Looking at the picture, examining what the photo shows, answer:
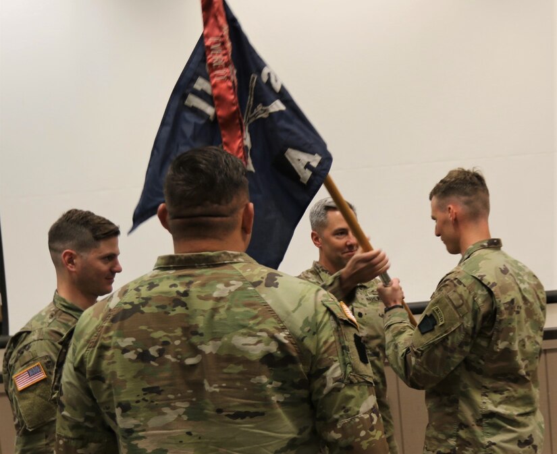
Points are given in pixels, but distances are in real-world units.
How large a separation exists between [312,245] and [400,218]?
46 centimetres

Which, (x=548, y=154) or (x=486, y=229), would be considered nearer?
(x=486, y=229)

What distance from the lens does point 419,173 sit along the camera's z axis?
337 centimetres

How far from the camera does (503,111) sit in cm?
335

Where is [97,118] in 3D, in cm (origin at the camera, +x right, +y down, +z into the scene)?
(-94, -57, 347)

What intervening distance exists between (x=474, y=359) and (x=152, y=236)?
1.83 m

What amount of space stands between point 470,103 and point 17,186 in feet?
7.79

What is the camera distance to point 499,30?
3.34m

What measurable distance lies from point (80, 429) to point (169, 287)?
0.34 m

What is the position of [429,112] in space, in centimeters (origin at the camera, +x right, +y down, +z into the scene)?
(76, -58, 337)

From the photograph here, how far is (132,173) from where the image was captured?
11.3ft

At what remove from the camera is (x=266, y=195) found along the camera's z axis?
6.36ft

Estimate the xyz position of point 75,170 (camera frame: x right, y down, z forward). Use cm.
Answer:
(-106, -30, 347)

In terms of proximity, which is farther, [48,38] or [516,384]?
[48,38]

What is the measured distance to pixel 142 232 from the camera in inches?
136

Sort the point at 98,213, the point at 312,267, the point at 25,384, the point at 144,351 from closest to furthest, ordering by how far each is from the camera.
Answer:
the point at 144,351, the point at 25,384, the point at 312,267, the point at 98,213

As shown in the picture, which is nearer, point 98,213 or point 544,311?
point 544,311

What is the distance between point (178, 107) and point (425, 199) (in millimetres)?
1770

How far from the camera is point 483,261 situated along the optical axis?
2.28 m

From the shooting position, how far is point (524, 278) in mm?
2305

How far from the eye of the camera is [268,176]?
6.40 feet

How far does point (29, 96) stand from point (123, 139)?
1.83 ft

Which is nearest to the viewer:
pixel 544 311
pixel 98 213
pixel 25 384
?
pixel 25 384
